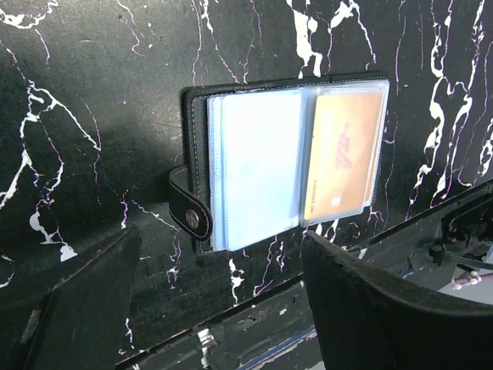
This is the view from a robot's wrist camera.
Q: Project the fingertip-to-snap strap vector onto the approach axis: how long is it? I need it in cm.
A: 1.6 cm
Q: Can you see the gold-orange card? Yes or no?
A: yes
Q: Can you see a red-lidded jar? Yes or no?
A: no
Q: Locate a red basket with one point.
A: not in frame
